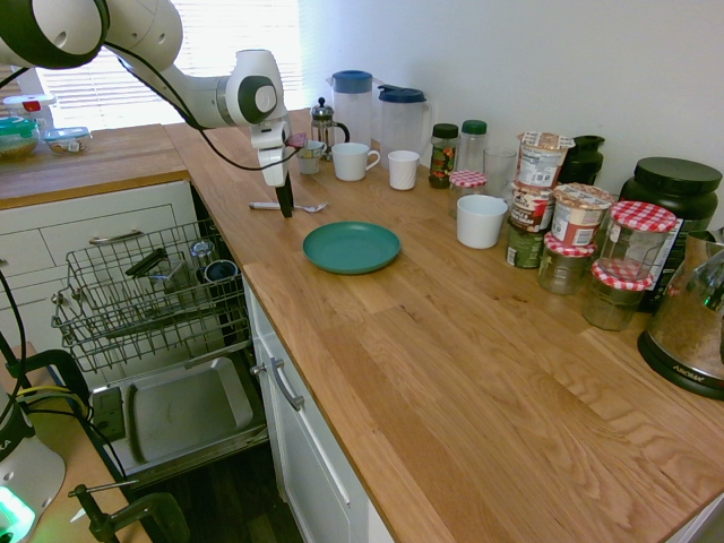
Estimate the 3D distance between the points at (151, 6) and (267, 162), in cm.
35.3
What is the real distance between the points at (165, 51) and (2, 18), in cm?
22.3
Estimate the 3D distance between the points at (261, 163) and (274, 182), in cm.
4.5
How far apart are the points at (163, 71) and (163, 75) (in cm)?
0.5
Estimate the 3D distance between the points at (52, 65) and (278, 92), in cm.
47.8
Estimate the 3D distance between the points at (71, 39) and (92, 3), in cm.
4.6
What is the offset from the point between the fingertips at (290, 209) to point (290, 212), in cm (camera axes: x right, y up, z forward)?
0.8, -1.2, -4.9
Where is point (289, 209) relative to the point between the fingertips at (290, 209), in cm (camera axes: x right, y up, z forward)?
0.6, -0.8, -5.3
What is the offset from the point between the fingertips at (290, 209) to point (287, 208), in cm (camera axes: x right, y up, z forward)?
0.4, -0.5, -5.5
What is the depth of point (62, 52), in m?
0.44
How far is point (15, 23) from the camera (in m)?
0.41
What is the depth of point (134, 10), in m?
0.55
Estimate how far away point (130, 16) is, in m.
0.55
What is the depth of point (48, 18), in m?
0.42
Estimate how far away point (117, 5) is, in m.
0.53
